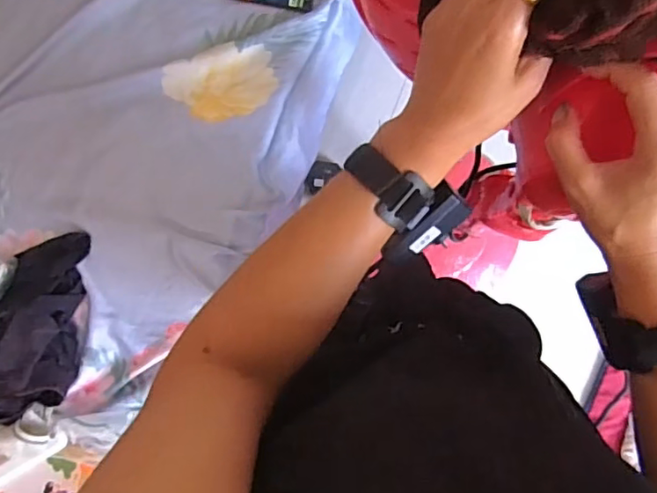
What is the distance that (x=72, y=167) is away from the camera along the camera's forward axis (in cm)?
109.8

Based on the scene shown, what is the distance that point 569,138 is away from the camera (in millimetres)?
361

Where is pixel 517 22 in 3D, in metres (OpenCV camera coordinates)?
(0.108, -0.128, 0.320)

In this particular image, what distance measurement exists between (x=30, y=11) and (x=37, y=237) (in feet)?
1.444

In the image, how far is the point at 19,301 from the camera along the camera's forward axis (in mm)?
1053

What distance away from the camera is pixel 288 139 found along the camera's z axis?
3.536 ft

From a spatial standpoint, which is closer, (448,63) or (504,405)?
(448,63)

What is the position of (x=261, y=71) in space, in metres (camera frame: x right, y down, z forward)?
(-0.121, -0.317, 1.024)

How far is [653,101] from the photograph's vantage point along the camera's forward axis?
0.325 meters

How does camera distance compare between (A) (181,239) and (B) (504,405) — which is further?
(A) (181,239)

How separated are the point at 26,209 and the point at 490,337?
3.137ft

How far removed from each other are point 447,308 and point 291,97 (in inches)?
25.43

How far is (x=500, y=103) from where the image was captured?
14.06 inches

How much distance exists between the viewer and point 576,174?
14.16 inches

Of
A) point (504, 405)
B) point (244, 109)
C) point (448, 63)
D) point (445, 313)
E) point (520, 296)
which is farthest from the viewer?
point (520, 296)

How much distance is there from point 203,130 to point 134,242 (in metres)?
0.245

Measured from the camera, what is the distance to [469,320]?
48.9 centimetres

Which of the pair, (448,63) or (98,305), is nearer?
(448,63)

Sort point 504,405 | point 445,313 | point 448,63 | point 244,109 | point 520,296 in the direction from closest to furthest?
point 448,63 → point 504,405 → point 445,313 → point 244,109 → point 520,296

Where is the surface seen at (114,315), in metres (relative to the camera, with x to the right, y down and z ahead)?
(-0.393, 0.126, 1.064)

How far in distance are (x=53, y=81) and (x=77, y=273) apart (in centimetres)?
37.6

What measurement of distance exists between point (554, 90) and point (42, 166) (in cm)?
100.6

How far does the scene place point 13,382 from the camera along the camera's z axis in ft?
3.349
